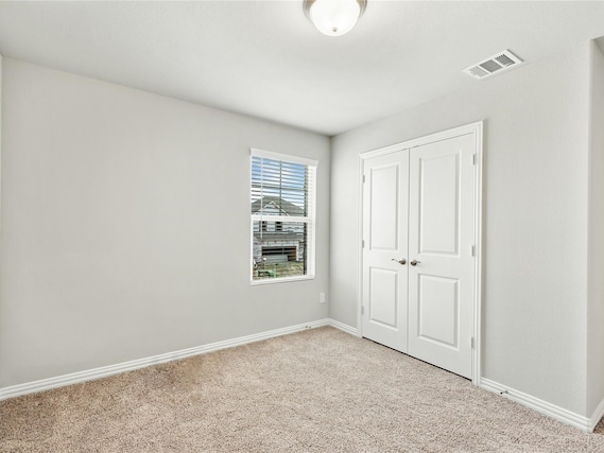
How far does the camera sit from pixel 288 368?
289cm

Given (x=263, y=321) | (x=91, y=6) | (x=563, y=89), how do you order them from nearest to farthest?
(x=91, y=6) → (x=563, y=89) → (x=263, y=321)

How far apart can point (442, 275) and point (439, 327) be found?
0.47 meters

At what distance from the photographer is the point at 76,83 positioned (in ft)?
8.55

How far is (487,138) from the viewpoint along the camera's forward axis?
2.58 meters

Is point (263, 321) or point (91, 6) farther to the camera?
point (263, 321)

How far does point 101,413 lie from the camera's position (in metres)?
2.20

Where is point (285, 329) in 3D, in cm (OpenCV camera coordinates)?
(-19, 119, 379)

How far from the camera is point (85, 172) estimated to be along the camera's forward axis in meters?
2.64

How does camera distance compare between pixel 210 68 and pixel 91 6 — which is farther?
pixel 210 68

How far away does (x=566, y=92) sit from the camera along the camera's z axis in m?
2.14

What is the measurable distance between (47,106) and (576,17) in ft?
11.6

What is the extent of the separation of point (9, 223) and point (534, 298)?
377cm

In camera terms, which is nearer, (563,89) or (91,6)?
(91,6)

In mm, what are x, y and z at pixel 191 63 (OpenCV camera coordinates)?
(-800, -1186, 2388)

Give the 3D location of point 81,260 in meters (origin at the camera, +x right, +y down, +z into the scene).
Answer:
(-1.75, 0.27, 2.63)

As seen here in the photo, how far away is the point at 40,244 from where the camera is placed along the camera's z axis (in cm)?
248

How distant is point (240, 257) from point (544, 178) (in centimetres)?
272

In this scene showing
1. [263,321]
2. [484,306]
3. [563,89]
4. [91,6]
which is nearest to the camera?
[91,6]

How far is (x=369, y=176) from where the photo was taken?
363 centimetres

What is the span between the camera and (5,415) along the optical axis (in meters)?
2.15

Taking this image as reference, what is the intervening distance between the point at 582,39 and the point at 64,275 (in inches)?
155

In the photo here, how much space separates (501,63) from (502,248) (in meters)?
1.34
